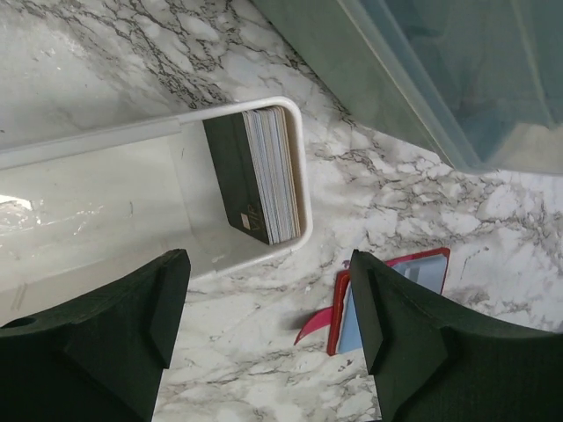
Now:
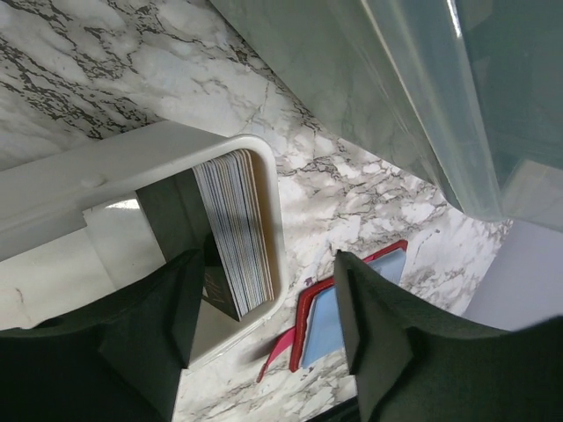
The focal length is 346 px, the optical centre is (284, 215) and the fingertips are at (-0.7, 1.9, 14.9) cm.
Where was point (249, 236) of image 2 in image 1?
[282, 176]
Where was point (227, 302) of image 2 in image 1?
[261, 228]
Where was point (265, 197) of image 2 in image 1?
[294, 147]
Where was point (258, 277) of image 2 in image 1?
[288, 213]
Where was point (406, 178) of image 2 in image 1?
[444, 184]
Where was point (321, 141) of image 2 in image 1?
[357, 135]
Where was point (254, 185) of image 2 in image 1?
[286, 135]
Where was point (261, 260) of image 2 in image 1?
[290, 198]
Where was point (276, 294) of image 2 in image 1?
[302, 232]
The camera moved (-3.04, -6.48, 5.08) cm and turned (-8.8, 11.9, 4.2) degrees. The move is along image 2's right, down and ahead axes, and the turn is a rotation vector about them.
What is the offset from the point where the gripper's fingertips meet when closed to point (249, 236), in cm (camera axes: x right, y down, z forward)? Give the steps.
In image 1: (282, 176)
Lens distortion: small
With the camera's turn undone = (282, 176) rotated by (8.8, -11.9, -4.2) degrees = (203, 122)
Shift in y = 122 - 236 = -114 px
Pixels from centre = 122 - 215 = -93 px
Depth = (focal length * move down - pixels from centre * move ahead) / shift = (346 * (-6.48) - (-93) * 5.08) / (-114) = (-2242.08 - (-472.44)) / (-114) = -1769.64 / (-114) = 15.5 cm
Right of the camera = (x - centre x) * depth / focal length = (249 - 284) * 15.5 / 346 = -1.6 cm
Down from the camera = (y - centre y) * depth / focal length = (236 - 215) * 15.5 / 346 = 0.9 cm
Offset = (right, down, depth) - fingertips = (-1.6, 0.9, 15.5) - (-0.7, 1.9, 14.9) = (-0.9, -1.0, 0.6) cm
Between the fingers? maybe
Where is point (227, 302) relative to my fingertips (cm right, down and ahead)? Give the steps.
In image 1: (261, 228)
Lens distortion: small
With the camera's turn undone = (261, 228) rotated by (8.8, -11.9, -4.2) degrees = (185, 178)
Shift in y = 178 - 302 = -124 px
Pixels from centre = 178 - 215 = -37 px
Depth = (focal length * move down - pixels from centre * move ahead) / shift = (346 * (-6.48) - (-37) * 5.08) / (-124) = (-2242.08 - (-187.96)) / (-124) = -2054.12 / (-124) = 16.6 cm
Right of the camera = (x - centre x) * depth / focal length = (227 - 284) * 16.6 / 346 = -2.7 cm
Down from the camera = (y - centre y) * depth / focal length = (302 - 215) * 16.6 / 346 = 4.2 cm
Offset = (right, down, depth) - fingertips = (-2.7, 4.2, 16.6) - (-0.7, 1.9, 14.9) = (-2.0, 2.3, 1.7) cm
Between the fingers? no
